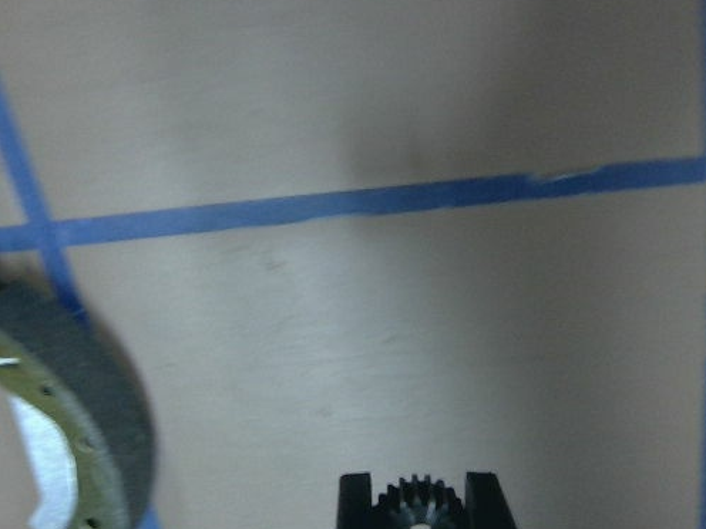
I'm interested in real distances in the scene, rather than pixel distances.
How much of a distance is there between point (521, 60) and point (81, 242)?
6.60 inches

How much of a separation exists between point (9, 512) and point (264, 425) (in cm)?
12.8

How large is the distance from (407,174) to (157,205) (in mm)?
90

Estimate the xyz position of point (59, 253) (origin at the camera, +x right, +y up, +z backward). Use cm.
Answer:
(-10.9, 0.4, -24.8)

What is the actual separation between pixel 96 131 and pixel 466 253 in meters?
0.14

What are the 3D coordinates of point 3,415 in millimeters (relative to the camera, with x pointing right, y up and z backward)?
(-146, -63, -277)

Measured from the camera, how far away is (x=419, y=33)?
211mm

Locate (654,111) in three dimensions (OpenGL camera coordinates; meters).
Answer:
(0.098, 0.050, -0.215)

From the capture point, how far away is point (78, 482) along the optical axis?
0.26 metres

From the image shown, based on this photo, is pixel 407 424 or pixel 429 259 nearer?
pixel 429 259

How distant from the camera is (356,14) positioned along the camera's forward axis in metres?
0.21

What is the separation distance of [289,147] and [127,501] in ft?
0.51

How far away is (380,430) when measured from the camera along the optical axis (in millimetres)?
268

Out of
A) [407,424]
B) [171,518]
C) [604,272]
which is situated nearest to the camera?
[604,272]

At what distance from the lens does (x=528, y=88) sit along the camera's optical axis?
0.21 m

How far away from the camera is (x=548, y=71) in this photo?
0.21 meters

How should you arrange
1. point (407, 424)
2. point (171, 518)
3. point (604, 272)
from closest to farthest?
point (604, 272), point (407, 424), point (171, 518)

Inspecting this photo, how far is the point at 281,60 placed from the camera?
21.7 centimetres

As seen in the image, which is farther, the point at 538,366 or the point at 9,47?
the point at 538,366

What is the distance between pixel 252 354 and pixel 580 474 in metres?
0.14

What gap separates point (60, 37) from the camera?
21.9 centimetres

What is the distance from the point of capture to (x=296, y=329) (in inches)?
9.96

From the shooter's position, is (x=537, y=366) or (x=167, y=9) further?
(x=537, y=366)
